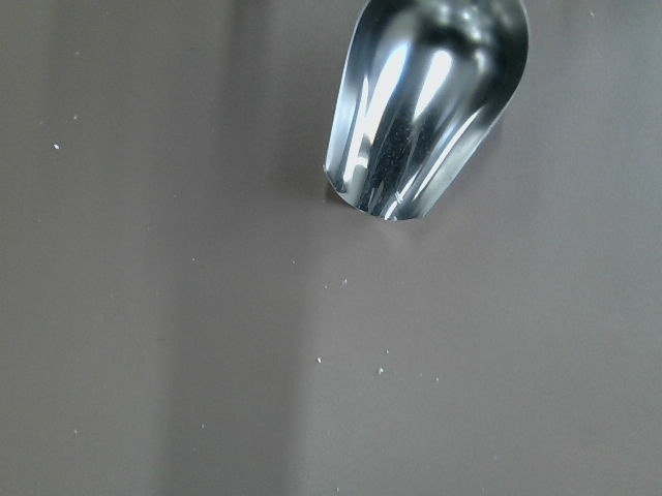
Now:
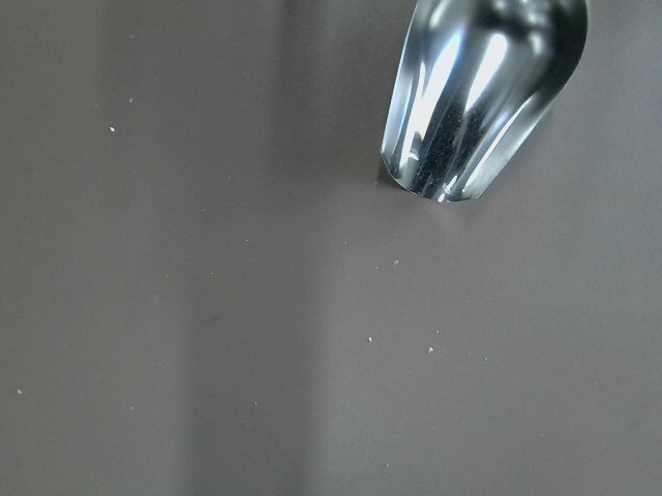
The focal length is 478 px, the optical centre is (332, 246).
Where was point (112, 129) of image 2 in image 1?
[56, 147]
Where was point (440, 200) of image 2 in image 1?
[387, 218]
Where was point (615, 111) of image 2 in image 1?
[565, 127]
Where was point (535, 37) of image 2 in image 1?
[480, 54]
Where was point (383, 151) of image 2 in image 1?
[327, 168]
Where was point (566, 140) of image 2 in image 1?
[515, 156]
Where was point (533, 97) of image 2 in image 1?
[478, 114]
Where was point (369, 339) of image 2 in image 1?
[318, 360]
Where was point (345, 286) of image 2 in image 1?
[294, 306]
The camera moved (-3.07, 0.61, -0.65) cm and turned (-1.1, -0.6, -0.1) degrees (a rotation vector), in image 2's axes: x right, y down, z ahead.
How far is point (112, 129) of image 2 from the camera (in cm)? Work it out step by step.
In image 1: (56, 147)
Lens distortion: small
Without the rotation = (56, 147) rotated by (1.1, 0.6, 0.1) degrees = (62, 138)
Parallax in x = 62 - 112 = -50 px
Pixels from centre = 62 - 332 = -270 px
Depth = (focal length * move right - pixels from centre * move ahead) / parallax = (478 * (-3.07) - (-270) * (-0.65)) / (-50) = (-1467.46 - 175.5) / (-50) = -1642.96 / (-50) = 32.9 cm
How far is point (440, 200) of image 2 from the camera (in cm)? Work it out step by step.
In image 1: (387, 218)
Lens distortion: small
Without the rotation = (387, 218) rotated by (1.1, 0.6, 0.1) degrees = (392, 209)
Parallax in x = 392 - 440 = -48 px
Pixels from centre = 392 - 332 = 60 px
Depth = (focal length * move right - pixels from centre * move ahead) / parallax = (478 * (-3.07) - 60 * (-0.65)) / (-48) = (-1467.46 - (-39)) / (-48) = -1428.46 / (-48) = 29.8 cm
